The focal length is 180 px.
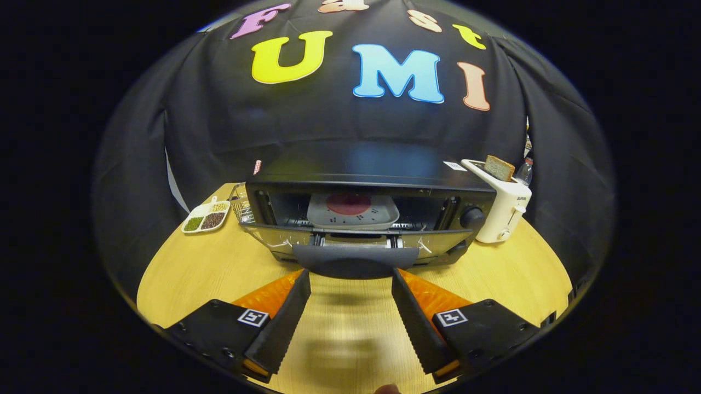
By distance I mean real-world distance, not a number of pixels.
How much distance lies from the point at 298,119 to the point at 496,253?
0.752 meters

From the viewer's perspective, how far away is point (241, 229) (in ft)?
1.117

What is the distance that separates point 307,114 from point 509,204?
671 millimetres

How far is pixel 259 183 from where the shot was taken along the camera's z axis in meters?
0.182

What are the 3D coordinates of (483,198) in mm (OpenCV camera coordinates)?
(163, -8, 186)

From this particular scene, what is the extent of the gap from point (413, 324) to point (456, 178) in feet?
0.673

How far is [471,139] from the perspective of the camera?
64.3cm

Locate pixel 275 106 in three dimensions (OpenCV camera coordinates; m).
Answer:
(-0.294, -0.410, 0.520)

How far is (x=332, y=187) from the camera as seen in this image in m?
0.182

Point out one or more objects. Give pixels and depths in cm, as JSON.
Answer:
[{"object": "table", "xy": [350, 317], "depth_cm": 19.8}]

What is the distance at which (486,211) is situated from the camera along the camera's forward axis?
7.74 inches

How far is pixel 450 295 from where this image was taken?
0.306 ft

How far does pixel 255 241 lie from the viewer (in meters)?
0.313

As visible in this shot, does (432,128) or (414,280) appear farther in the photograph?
(432,128)

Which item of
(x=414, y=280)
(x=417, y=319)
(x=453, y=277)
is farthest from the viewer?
(x=453, y=277)

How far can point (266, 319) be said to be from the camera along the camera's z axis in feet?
0.211

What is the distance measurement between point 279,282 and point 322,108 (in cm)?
63.7

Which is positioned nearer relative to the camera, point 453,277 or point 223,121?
point 453,277
